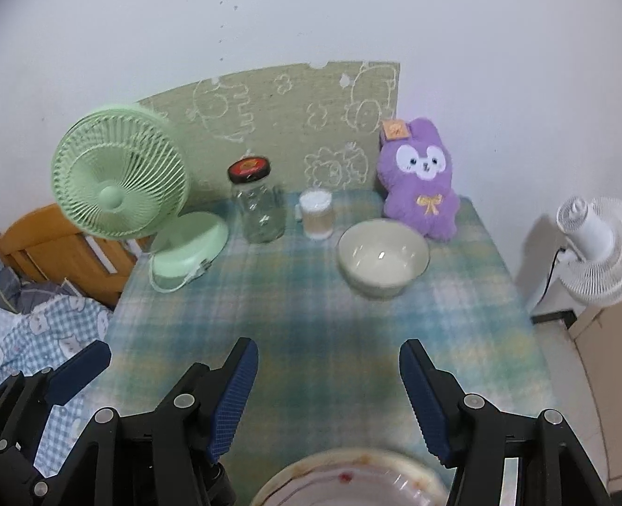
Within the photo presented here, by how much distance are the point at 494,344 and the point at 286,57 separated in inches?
21.50

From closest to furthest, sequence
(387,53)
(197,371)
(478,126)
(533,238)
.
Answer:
(197,371), (387,53), (478,126), (533,238)

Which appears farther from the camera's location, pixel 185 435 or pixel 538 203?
pixel 538 203

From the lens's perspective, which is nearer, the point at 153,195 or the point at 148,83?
the point at 153,195

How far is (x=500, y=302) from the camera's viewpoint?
368mm

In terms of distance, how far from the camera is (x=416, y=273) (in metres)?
0.356

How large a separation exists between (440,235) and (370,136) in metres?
0.223

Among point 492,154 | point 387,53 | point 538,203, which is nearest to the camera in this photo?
point 387,53

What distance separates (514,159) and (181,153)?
25.20 inches

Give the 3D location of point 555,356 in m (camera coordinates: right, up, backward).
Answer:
(1.109, -0.454, -0.890)

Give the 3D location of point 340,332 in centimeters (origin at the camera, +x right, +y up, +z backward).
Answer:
(3.9, -10.6, -37.1)

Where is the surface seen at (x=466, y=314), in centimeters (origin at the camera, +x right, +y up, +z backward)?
(22.3, -8.7, -36.4)

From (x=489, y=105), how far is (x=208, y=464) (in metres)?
0.624

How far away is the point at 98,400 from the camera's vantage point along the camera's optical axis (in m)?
0.311

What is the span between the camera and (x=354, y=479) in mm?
202

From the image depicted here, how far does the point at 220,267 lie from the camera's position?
48.1 centimetres

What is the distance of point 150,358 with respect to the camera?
36.4 cm

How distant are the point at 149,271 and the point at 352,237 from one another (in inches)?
15.26

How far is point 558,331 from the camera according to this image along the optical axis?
966mm

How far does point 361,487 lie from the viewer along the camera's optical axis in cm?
19.9

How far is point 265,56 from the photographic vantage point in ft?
1.304

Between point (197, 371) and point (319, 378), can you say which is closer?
point (197, 371)

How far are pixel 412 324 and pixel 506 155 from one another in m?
0.441
